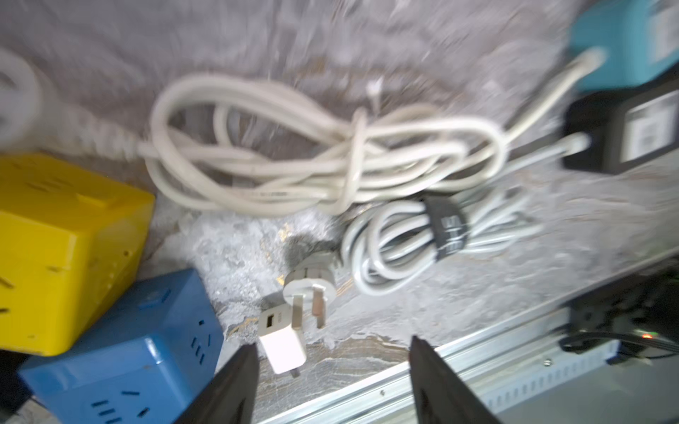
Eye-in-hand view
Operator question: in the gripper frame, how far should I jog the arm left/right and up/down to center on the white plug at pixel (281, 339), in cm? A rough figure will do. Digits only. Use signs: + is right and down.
(-4, 6)
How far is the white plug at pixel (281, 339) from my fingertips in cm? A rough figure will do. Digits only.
8
